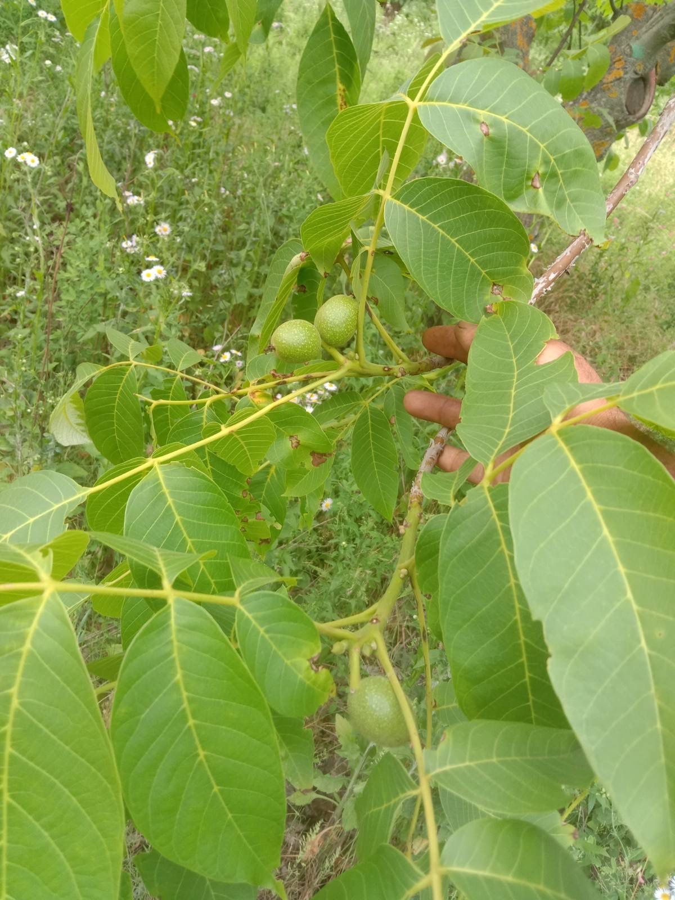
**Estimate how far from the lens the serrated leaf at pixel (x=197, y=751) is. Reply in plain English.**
It's about 291 mm away.

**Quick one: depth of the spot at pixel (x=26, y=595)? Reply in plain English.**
297 mm from the camera.

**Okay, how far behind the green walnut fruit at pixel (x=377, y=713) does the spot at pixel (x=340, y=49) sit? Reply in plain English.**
I'd say 149 mm.

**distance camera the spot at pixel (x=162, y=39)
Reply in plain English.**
I'd say 432 mm.

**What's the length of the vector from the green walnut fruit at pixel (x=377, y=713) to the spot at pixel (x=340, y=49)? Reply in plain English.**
I get 419 mm.

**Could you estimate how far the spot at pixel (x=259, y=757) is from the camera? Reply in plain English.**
It's about 292 mm away.

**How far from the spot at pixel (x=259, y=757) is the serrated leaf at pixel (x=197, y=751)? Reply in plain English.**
Roughly 22 mm.

